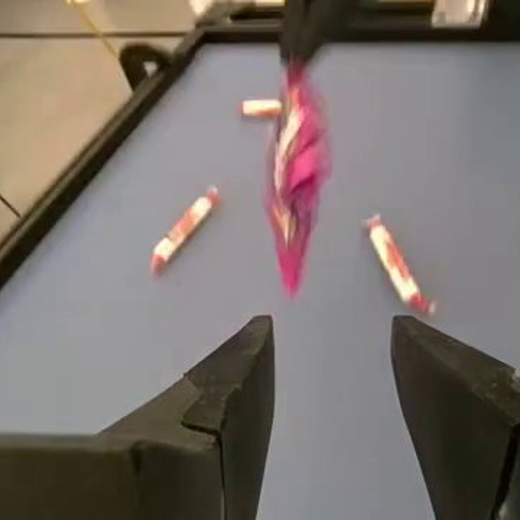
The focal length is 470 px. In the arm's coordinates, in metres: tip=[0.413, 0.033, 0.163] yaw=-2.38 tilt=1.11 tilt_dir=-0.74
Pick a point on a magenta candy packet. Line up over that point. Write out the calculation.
Magenta candy packet: pixel (308, 158)
Where the gripper would land: below the picture
Error right in the picture: about -0.005 m
Error up in the picture: about 0.086 m
Picture right, in the arm's axes = (cos(yaw), sin(yaw)) = (cos(-2.38), sin(-2.38)) = (-0.724, -0.690)
Picture up, in the arm's axes = (-sin(yaw), cos(yaw)) = (0.690, -0.724)
Move = error right * picture right + error up * picture up = -0.005 * (-0.724, -0.690) + 0.086 * (0.690, -0.724) = (0.063, -0.059) m
New position = tip + move = (0.413, 0.033) + (0.063, -0.059) = (0.476, -0.026) m
Length of the move = sqrt(0.063^2 + (-0.059)^2) = 0.086 m
Already lined up (within 0.02 m)? 0.086 >= 0.02, so no
